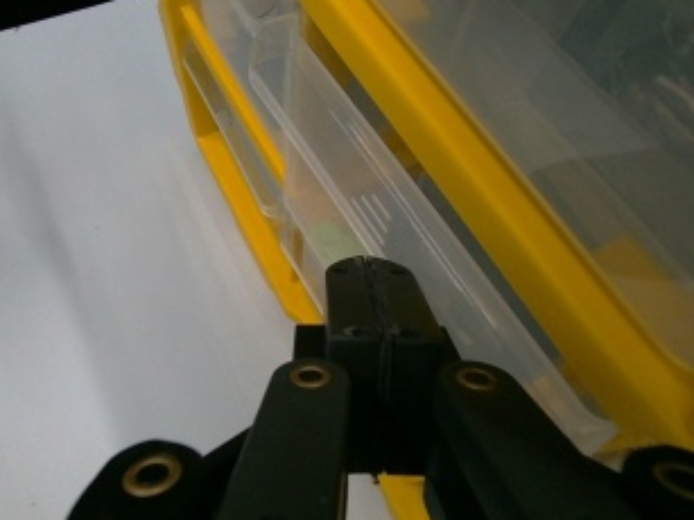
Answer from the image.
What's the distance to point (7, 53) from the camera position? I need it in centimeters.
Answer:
Estimated at 36.6 centimeters.
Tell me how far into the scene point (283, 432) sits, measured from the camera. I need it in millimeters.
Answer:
Close to 63 millimeters.
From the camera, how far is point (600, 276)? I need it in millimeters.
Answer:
89 millimeters.
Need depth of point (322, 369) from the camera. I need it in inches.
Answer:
Estimated at 3.0 inches.
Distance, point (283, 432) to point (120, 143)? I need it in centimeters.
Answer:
Roughly 33.9 centimeters in a straight line.
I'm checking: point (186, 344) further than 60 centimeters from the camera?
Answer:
no
